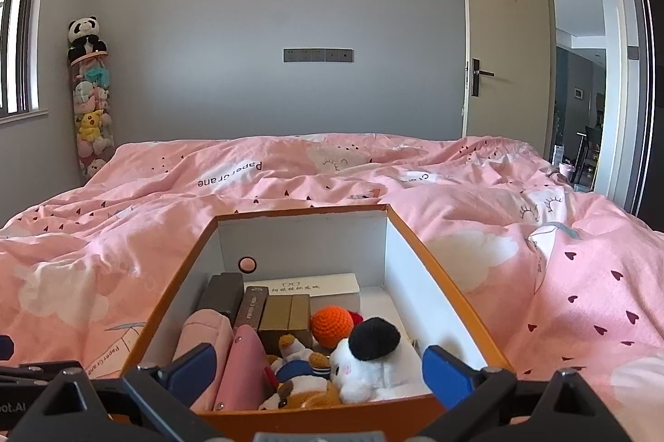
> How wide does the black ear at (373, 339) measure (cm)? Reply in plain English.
3 centimetres, roughly.
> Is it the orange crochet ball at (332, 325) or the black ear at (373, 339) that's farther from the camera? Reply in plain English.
The farther one is the orange crochet ball.
